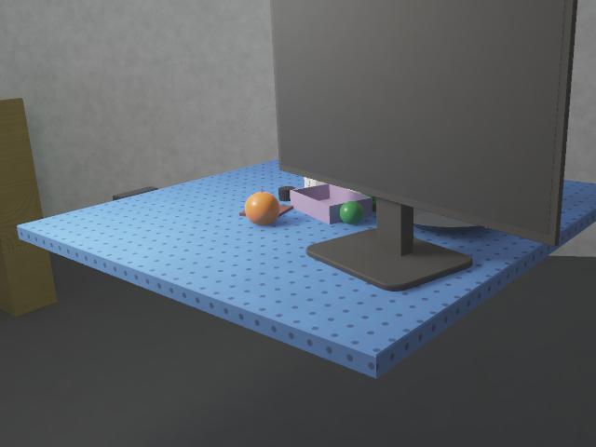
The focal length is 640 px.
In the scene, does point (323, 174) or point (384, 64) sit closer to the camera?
point (384, 64)

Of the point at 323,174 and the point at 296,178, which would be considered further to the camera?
the point at 296,178

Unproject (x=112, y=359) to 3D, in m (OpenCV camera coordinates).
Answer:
(-0.763, 0.561, 2.615)

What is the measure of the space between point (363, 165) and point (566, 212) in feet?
1.447

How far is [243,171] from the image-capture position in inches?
64.20

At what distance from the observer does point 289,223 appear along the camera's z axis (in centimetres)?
118.1

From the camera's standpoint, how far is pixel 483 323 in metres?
2.772

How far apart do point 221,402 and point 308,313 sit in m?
1.590

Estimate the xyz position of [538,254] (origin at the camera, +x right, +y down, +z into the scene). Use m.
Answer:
(0.380, 0.049, 1.004)

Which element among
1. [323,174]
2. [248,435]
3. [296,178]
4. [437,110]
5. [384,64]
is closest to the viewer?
[437,110]

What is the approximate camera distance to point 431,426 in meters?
2.081

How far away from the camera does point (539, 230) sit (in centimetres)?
72.8

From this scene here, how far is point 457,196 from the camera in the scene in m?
0.822

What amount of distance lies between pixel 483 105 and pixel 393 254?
0.947 ft

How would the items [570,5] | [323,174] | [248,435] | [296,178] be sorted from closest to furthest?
[570,5] → [323,174] → [296,178] → [248,435]

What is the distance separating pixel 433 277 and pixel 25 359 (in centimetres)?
226.1

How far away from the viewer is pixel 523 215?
74.2 centimetres

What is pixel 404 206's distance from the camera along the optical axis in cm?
93.6

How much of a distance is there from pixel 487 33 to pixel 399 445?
5.133ft

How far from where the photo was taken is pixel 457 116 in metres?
0.795

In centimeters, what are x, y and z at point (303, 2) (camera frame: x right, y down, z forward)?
(0.8, -35.2, 101.2)

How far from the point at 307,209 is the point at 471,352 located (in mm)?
1571
